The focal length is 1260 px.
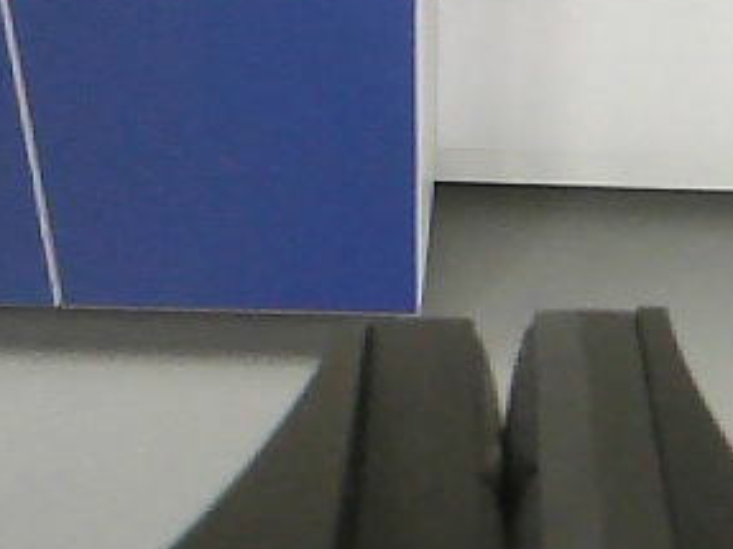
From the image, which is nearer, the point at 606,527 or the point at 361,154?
the point at 606,527

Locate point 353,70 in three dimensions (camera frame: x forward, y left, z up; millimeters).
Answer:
(1211, 13, 196)

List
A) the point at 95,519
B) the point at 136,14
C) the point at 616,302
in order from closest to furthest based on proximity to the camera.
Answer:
1. the point at 136,14
2. the point at 95,519
3. the point at 616,302

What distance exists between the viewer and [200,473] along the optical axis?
1.322 m

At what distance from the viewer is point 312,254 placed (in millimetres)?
1352

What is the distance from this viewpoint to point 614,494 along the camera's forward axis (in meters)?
0.089

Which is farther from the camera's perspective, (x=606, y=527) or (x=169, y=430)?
(x=169, y=430)

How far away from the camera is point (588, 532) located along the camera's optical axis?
86mm

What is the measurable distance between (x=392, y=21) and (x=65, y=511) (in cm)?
56.4

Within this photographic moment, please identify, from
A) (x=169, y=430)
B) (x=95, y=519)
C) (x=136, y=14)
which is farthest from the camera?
(x=169, y=430)

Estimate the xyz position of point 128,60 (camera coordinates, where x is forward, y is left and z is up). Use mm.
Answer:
(1226, 228, 207)

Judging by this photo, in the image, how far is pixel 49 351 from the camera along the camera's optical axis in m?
1.467

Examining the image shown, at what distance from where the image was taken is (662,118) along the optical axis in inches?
63.04

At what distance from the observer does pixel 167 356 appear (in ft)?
4.765

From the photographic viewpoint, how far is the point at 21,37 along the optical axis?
1.222 meters

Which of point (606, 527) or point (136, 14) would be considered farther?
point (136, 14)

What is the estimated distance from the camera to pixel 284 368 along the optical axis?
1428 millimetres

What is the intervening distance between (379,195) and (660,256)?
0.462 meters

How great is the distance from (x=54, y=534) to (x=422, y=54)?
22.38 inches

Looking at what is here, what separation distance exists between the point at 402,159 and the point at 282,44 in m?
0.172

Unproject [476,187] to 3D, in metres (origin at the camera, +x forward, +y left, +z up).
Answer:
(1.712, -0.149, 0.116)

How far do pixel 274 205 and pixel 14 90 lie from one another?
277 mm

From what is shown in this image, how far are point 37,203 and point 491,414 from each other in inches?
50.60
